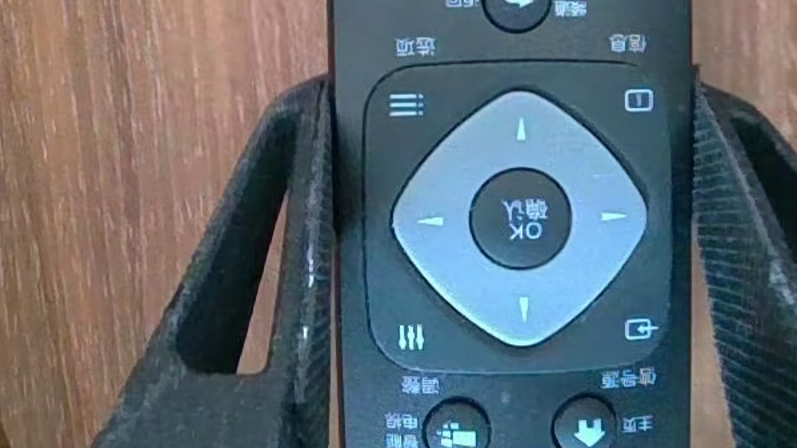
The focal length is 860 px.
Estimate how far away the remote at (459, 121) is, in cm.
11.6
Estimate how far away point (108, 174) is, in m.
0.159
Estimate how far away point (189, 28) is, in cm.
15.4
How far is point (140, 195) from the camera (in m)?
0.159
